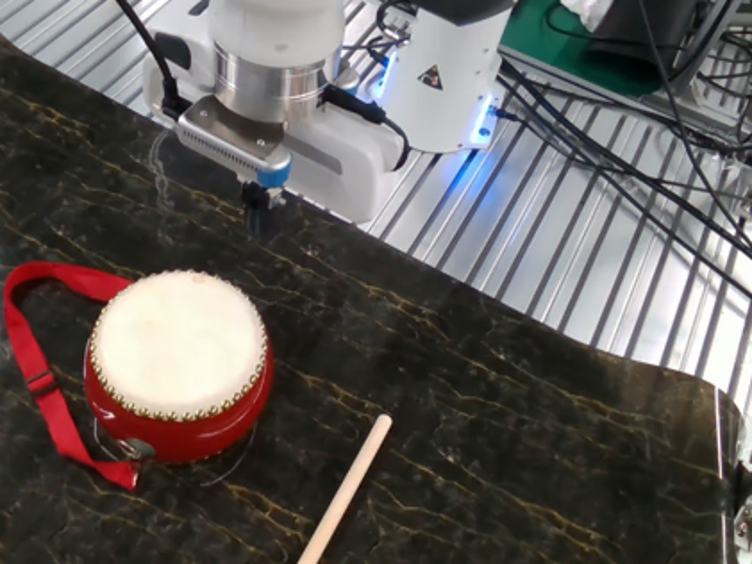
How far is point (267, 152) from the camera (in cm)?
58.0
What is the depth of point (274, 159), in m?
0.581
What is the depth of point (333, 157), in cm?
54.5
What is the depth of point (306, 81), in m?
0.504
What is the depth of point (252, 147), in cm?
58.5
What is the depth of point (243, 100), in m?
0.515
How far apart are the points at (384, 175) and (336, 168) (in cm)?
3.4
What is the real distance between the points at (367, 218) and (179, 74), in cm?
16.5
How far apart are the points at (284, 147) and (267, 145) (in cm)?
1.4
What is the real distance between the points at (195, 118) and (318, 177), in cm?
10.7
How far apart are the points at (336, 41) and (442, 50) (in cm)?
54.5
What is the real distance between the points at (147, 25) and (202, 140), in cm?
10.4
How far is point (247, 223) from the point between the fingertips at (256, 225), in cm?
1.4
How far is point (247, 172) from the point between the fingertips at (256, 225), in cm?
6.3
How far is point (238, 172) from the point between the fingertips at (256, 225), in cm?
7.0
